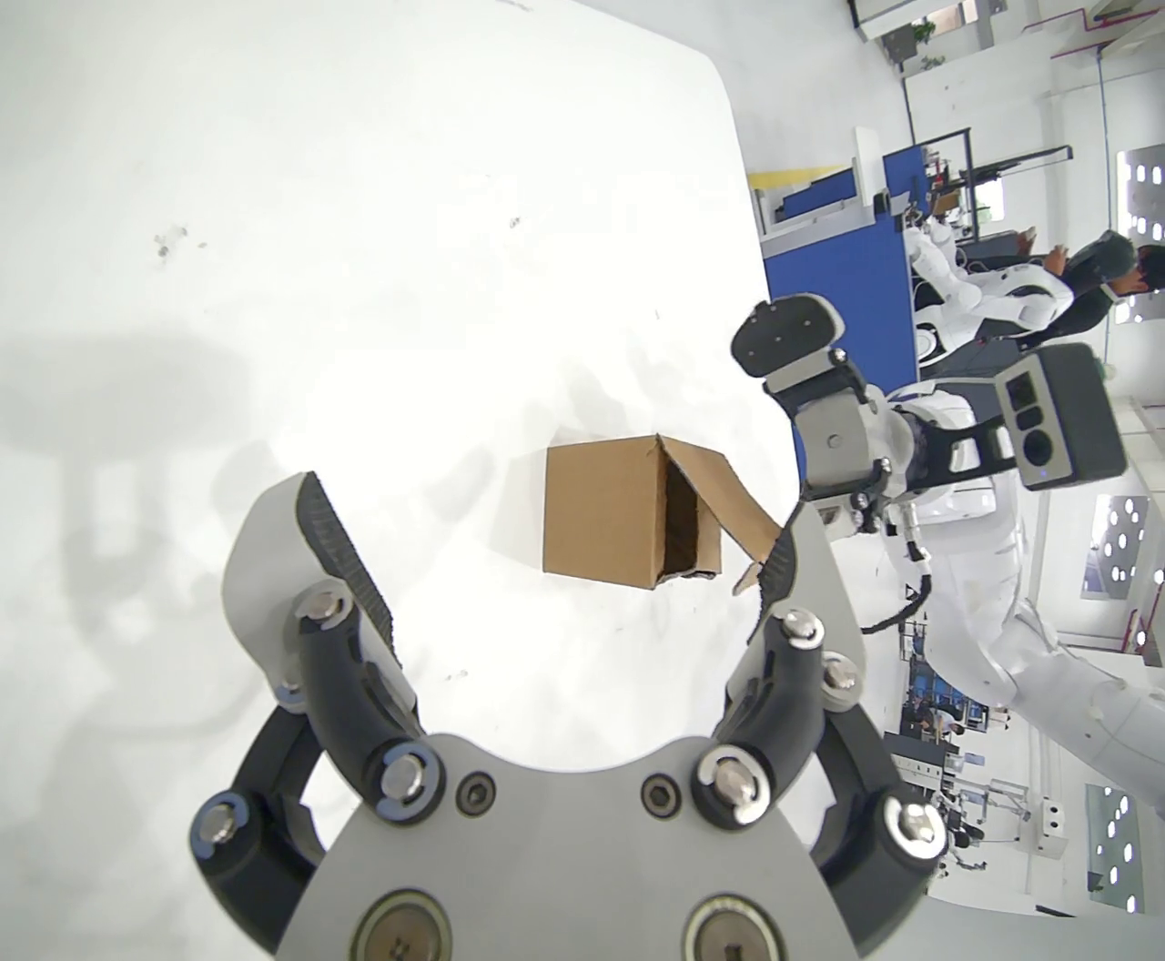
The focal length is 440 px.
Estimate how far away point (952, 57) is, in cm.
434.8
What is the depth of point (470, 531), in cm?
23.6
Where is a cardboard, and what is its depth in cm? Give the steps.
Position in the image: (637, 511)
Opposite edges: (660, 583), (663, 437)
Apparent size = √((663 - 660)² + (583 - 437)²) = 146 px
True size ≈ 7.9 cm
Distance from the camera = focal length × true size / apparent size = 440 × 7.9 / 146 = 23.8 cm
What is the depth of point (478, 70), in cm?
23.3
